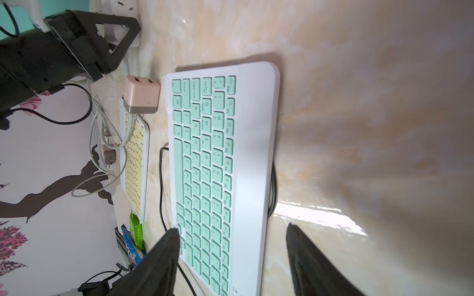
1. Which side should I shove the pink charger from, right or left, so it slides out of the frame across the closer side edge? Answer in JSON.
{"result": "right"}
2. Suppose a sheet of paper hides the photo's left half. Would most of the pink charger be hidden? Answer in JSON.
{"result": "yes"}
